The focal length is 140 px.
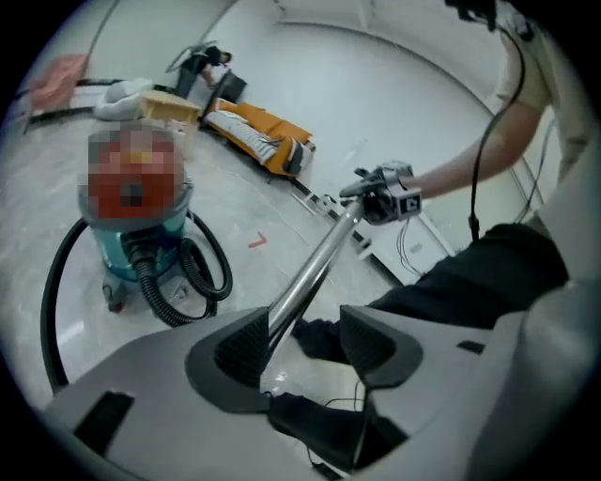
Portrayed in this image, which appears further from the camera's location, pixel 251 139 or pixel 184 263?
pixel 251 139

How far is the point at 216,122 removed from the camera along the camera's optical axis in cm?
147.3

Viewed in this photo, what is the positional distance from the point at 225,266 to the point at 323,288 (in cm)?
59.5

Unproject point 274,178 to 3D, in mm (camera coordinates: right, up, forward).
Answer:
(-384, 822, 1801)

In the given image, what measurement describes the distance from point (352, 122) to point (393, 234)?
149.4 cm

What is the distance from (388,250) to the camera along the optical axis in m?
1.353

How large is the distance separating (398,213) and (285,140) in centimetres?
140.2

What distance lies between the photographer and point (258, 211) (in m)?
1.059

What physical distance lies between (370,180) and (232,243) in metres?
0.703

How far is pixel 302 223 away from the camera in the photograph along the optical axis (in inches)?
52.75

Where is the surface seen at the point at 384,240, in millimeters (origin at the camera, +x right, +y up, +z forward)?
(831, -10, 1336)

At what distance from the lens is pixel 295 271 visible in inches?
33.43

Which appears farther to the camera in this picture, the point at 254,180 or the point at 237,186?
the point at 254,180

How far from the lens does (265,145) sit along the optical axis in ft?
4.354

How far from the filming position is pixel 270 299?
2.065ft

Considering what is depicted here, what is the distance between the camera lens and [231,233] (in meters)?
0.762

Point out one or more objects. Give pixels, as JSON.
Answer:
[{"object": "cleaner", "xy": [132, 249]}, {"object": "wand", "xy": [315, 268]}]

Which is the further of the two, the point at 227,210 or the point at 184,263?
the point at 227,210
